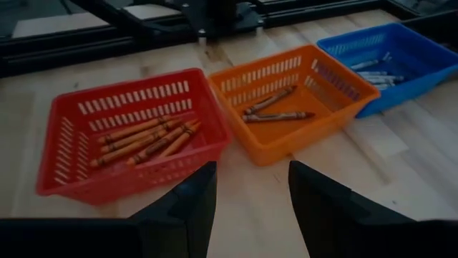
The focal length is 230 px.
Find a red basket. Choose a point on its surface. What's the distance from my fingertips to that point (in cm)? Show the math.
Where the fingertips would meet: pixel (254, 169), depth ≈ 10.9 cm
Red basket: pixel (64, 129), depth ≈ 21.9 cm
Forward = object depth − fingertip depth = 21.9 − 10.9 = 11.0 cm
Right of the fingertips ≈ -17.0 cm
Down from the fingertips ≈ -1.9 cm
Straight-line distance = √(forward² + right² + down²) = √(11.0² + (-17.0)² + (-1.9)²) = 20.3 cm
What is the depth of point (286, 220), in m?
0.213
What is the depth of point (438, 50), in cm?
30.3
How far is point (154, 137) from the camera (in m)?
0.256
